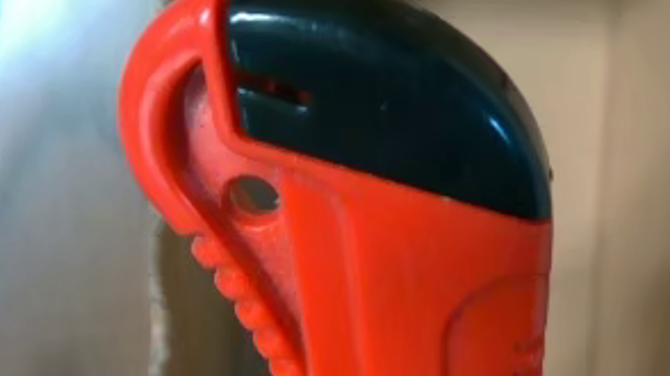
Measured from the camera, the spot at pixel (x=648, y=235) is 9 in away.
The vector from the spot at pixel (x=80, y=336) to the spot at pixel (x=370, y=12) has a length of 9 in.
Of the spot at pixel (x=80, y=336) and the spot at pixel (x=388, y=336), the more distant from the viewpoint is the spot at pixel (x=80, y=336).
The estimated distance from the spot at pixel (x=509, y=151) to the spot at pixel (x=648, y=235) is 7 in.
